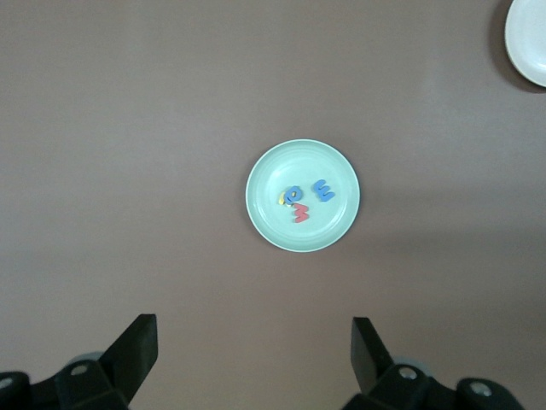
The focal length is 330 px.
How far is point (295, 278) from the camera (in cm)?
62.8
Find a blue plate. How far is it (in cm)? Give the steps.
Pixel: (296, 162)
Edges: (246, 195), (359, 195)
Size in the image = 359 − 246 = 113 px
Physical size ≈ 19.9 cm
Distance = focal length × physical size ÷ size in the image = 330 × 19.9 ÷ 113 = 58.1 cm
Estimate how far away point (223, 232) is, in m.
0.622
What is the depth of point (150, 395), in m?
0.669
